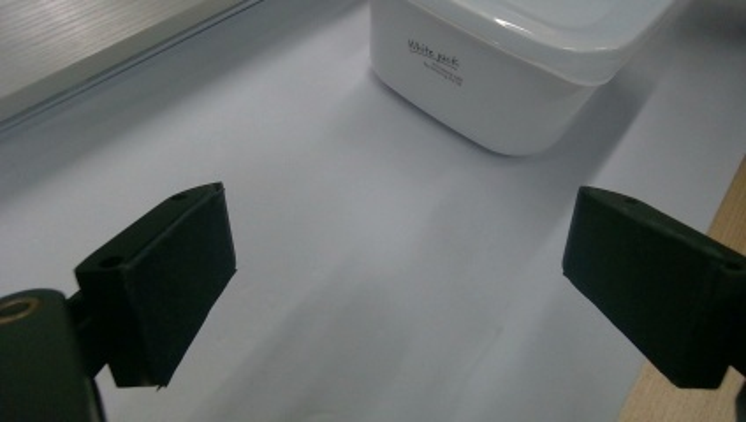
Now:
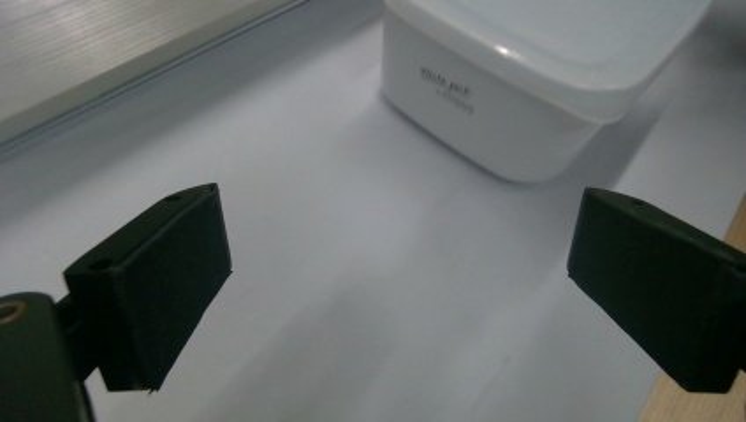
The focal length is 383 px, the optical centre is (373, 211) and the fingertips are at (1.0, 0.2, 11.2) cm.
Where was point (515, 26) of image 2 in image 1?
out of view
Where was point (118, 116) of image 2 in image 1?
[107, 101]
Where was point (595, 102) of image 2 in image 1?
[587, 65]
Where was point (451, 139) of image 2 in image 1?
[442, 115]
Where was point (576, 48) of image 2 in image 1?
[565, 11]
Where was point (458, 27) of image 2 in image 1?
out of view
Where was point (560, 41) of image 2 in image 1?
[548, 5]
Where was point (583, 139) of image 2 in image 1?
[576, 105]
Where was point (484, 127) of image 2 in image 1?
[475, 99]
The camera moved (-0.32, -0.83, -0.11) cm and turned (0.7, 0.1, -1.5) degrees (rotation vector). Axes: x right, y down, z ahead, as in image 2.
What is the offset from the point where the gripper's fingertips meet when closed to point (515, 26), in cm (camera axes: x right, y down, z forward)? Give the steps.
Match in image 1: out of view, so can't triangulate
Estimated depth ≈ 13.6 cm
Right of the camera = (x − centre x) × depth ÷ focal length = (515 − 373) × 13.6 ÷ 383 = 5.0 cm
Down from the camera = (y − centre y) × depth ÷ focal length = (26 − 211) × 13.6 ÷ 383 = -6.6 cm
From the fingertips = (right, down, depth) − fingertips = (5.0, -6.6, 13.6) − (1.0, 0.2, 11.2) = (4.0, -6.8, 2.4) cm
Would closing now pinch that exact spot? no
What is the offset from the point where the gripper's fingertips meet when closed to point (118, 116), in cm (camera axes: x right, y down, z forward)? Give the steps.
Match in image 1: (107, 101)
Lens distortion: small
Corrected for the turn = (107, 101) rotated by (-0.7, -0.1, 1.5) degrees = (110, 99)
Parallax in y = 99 − 116 = -17 px
Pixels from centre = 99 − 211 = -112 px
Depth = (focal length × move down − pixels from centre × move ahead) ÷ parallax = (383 × (-0.83) − (-112) × (-0.11)) ÷ (-17) = (-317.89 − 12.32) ÷ (-17) = -330.21 ÷ (-17) = 19.4 cm
Right of the camera = (x − centre x) × depth ÷ focal length = (118 − 373) × 19.4 ÷ 383 = -12.9 cm
Down from the camera = (y − centre y) × depth ÷ focal length = (116 − 211) × 19.4 ÷ 383 = -4.8 cm
From the fingertips = (right, down, depth) − fingertips = (-12.9, -4.8, 19.4) − (1.0, 0.2, 11.2) = (-13.9, -5.0, 8.2) cm
Would closing now pinch that exact spot? no
